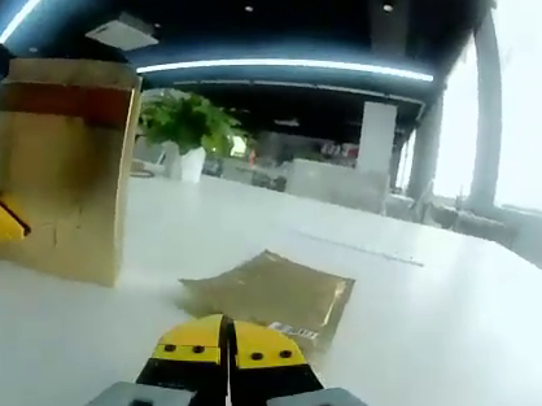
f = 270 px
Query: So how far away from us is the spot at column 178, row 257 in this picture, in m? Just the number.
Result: 0.278
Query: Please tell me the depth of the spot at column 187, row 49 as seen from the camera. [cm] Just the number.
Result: 404.2
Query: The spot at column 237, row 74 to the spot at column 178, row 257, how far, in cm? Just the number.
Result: 543.5
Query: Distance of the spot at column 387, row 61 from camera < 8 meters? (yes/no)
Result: Yes
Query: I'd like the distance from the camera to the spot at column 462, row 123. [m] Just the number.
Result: 2.709
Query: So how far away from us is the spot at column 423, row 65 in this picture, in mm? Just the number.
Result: 3448
